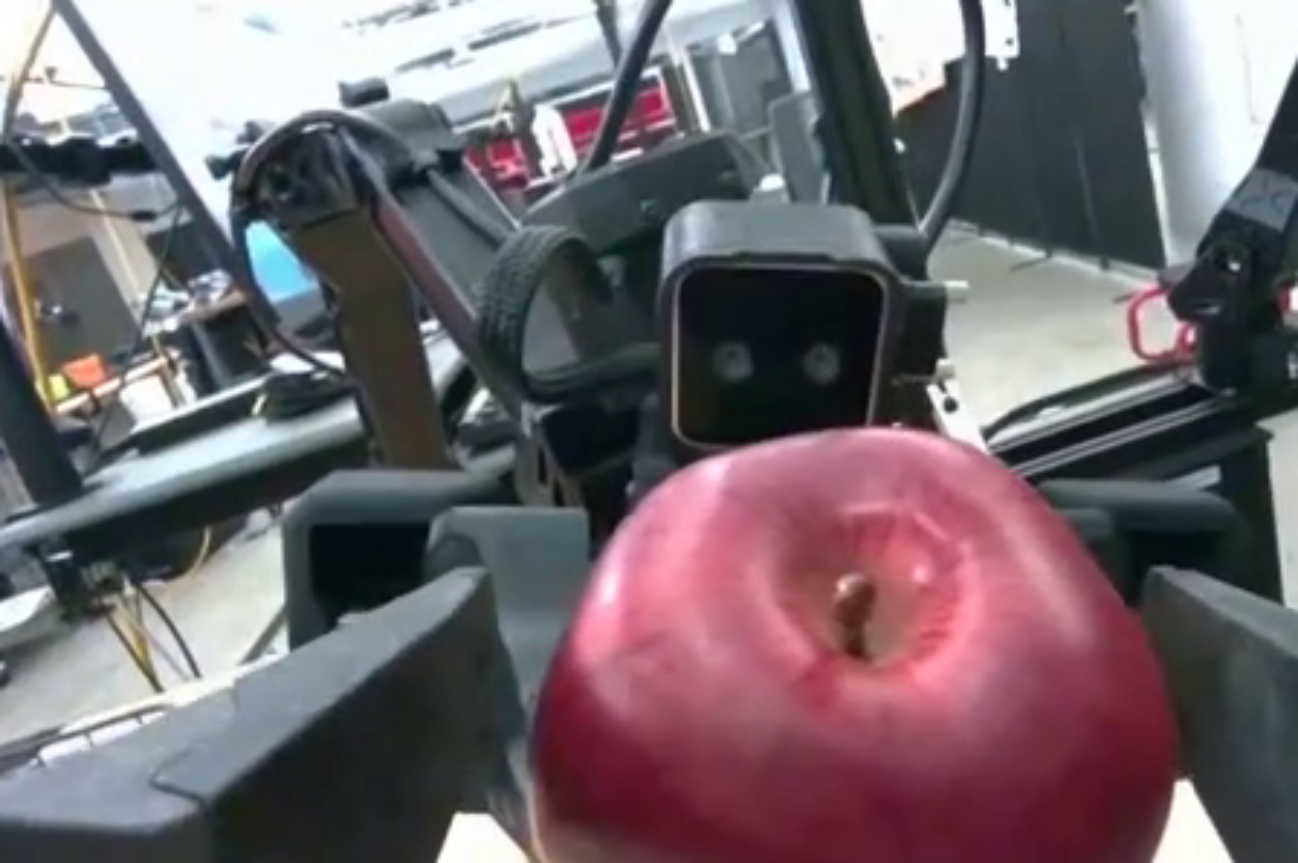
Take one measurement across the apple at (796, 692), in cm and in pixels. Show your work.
Real size ~ 6.1 cm
Edges: (543, 692), (1163, 692)
Size in pixels = 1163 - 543 = 620 px
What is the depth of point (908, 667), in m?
0.088
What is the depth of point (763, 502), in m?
0.097
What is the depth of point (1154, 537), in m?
0.182
